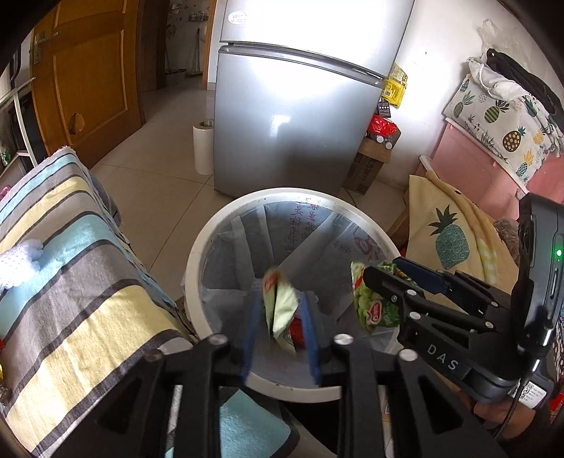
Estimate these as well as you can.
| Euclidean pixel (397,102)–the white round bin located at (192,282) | 107.5 cm |
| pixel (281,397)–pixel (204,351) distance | 10.5 cm |
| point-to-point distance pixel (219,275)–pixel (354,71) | 57.7 cm |
